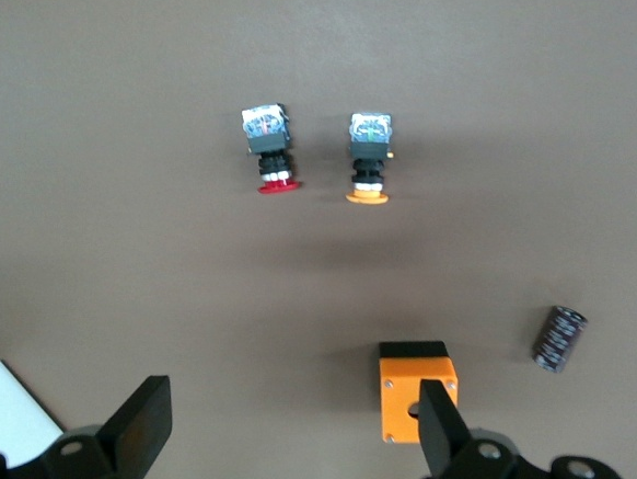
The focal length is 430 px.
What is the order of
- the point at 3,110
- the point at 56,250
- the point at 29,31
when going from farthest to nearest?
the point at 56,250
the point at 3,110
the point at 29,31

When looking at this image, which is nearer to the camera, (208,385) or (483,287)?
(483,287)

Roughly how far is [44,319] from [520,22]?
1.891 feet

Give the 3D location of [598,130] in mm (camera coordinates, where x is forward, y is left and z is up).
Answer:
(372, -252, 98)

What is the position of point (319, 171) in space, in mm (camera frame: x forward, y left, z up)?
(407, -1, 65)

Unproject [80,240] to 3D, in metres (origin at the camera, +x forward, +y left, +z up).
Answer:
(0.454, 0.254, -0.001)

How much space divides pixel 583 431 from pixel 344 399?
277 millimetres

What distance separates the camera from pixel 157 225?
440 mm

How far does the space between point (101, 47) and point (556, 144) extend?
42.6cm

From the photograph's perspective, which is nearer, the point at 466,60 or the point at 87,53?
the point at 466,60

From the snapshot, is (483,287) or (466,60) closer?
(466,60)

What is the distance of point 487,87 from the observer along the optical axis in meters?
0.37

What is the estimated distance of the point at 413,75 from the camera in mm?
371

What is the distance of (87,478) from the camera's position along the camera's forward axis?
9.8cm

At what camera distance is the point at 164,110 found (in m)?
0.40

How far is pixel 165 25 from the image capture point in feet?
1.24

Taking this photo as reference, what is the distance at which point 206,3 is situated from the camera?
1.206 ft

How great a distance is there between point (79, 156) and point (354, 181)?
0.903 feet

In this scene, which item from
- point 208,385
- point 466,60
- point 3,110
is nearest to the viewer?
point 466,60

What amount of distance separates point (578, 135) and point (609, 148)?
32mm

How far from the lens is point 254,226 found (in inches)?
16.98

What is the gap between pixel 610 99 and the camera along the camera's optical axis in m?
0.36

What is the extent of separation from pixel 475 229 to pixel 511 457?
1.096 feet
